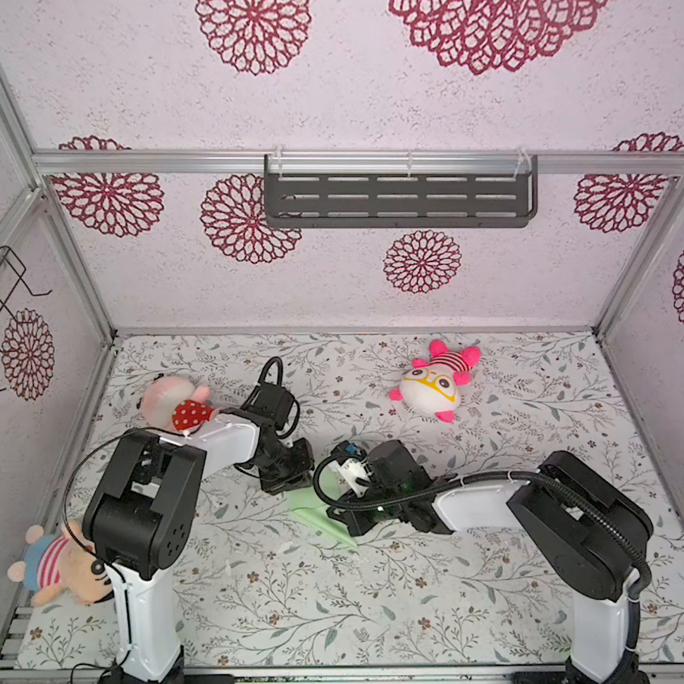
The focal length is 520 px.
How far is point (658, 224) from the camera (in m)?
1.039
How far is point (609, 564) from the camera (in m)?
0.503
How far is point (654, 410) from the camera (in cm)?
111.7
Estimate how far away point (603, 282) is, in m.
1.187
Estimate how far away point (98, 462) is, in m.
1.018
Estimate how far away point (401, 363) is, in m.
1.178
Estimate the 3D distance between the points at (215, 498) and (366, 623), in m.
0.347
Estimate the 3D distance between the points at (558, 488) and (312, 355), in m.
0.709
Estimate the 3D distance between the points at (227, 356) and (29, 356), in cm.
39.2
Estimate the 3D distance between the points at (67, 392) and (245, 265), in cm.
46.2
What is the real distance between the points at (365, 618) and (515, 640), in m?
0.234
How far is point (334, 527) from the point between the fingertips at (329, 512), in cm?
3.4
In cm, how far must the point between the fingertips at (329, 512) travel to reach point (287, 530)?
8.0
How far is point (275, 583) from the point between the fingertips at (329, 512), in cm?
15.3
